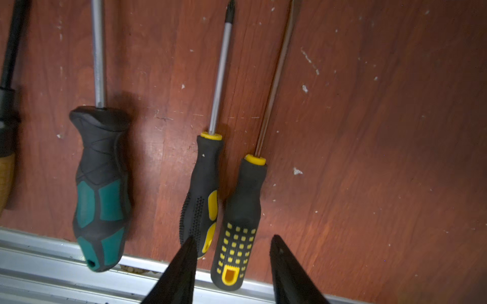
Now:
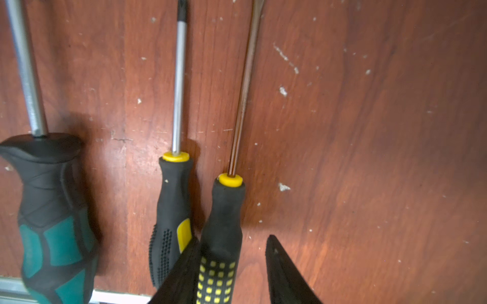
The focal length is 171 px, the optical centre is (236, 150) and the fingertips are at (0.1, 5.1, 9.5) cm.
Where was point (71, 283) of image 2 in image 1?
[113, 237]
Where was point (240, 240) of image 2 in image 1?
[260, 212]
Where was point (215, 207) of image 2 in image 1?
[242, 182]
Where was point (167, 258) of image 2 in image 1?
[199, 221]
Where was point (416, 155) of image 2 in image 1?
[410, 152]
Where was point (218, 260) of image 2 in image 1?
[242, 226]
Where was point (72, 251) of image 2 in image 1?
[117, 210]
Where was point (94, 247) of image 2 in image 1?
[130, 211]
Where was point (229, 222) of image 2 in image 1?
[253, 195]
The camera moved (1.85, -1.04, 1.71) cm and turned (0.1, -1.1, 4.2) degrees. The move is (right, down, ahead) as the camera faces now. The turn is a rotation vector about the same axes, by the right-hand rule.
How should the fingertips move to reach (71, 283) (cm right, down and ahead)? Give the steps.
In image 1: (113, 237)
Lens distortion: small
Without the rotation = (113, 237) rotated by (-0.1, 1.1, -4.2) degrees = (124, 245)
Disparity in x = 124 - 71 = 53 px
Pixels from centre = 124 - 236 = -112 px
Depth = (focal length * move right - pixels from centre * move ahead) / disparity = (171 * 1.85 - (-112) * 1.71) / 53 = (316.35 - (-191.52)) / 53 = 507.87 / 53 = 9.6 cm
Right of the camera: about -9.3 cm
Down from the camera: about 7.0 cm
From the fingertips = (right, down, depth) - fingertips = (-9.3, 7.0, 9.6) - (0.1, 5.1, 9.5) = (-9.4, 1.9, 0.1) cm
If I closed now, would that point be between the fingertips? no
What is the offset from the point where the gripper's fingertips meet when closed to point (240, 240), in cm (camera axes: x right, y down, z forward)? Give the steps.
In image 1: (260, 212)
Lens distortion: small
Without the rotation = (260, 212) rotated by (-0.1, 1.1, -4.2) degrees = (268, 210)
Disparity in y = 210 - 240 = -30 px
Pixels from centre = 210 - 150 = 60 px
Depth = (focal length * move down - pixels from centre * move ahead) / disparity = (171 * (-1.04) - 60 * 1.71) / (-30) = (-177.84 - 102.6) / (-30) = -280.44 / (-30) = 9.3 cm
Right of the camera: about 0.2 cm
Down from the camera: about 4.7 cm
From the fingertips = (right, down, depth) - fingertips = (0.2, 4.7, 9.3) - (0.1, 5.1, 9.5) = (0.1, -0.4, -0.2) cm
If I closed now, would that point be between the fingertips? yes
